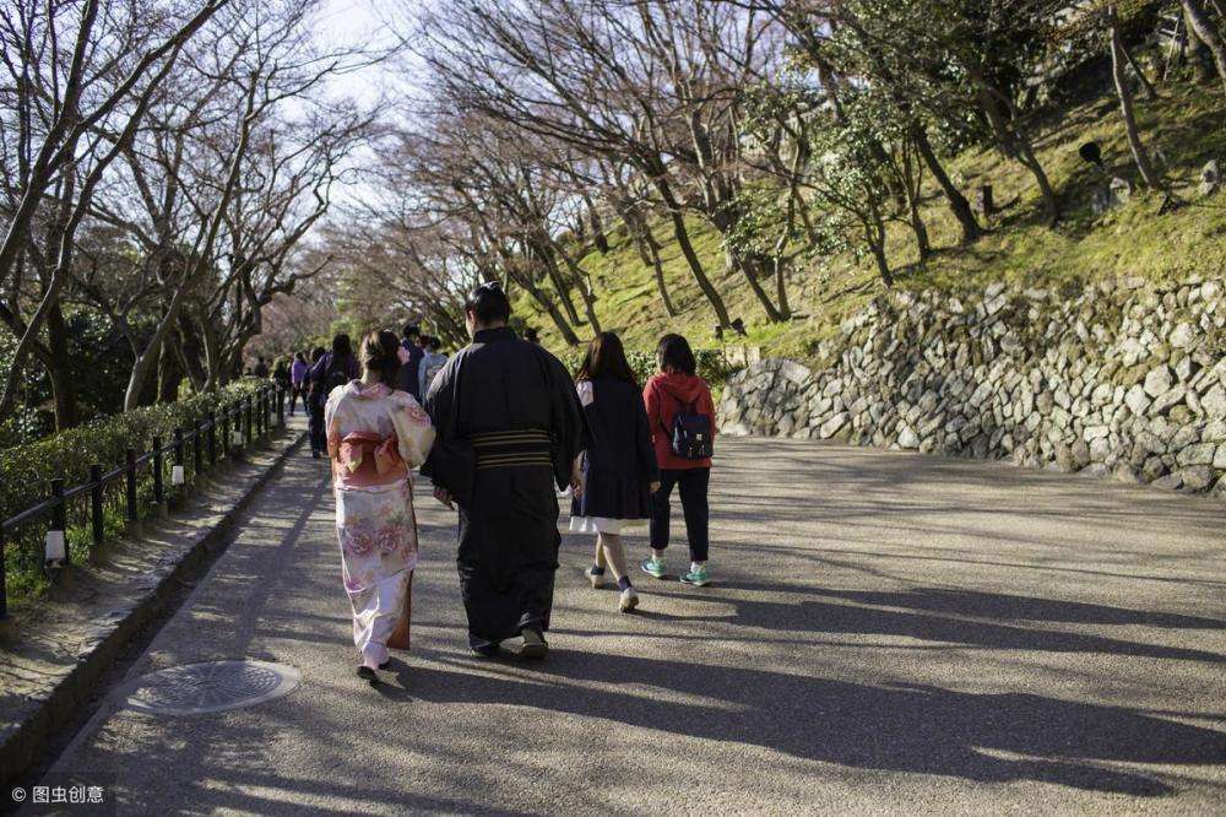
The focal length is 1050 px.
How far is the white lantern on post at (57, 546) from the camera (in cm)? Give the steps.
Edges: (55, 529), (55, 566)
Real size ~ 21.3 cm
Size in pixels = 566 - 529 = 37 px
Depth = focal length * real size / size in pixels = 1050 * 21.3 / 37 = 604.5 cm
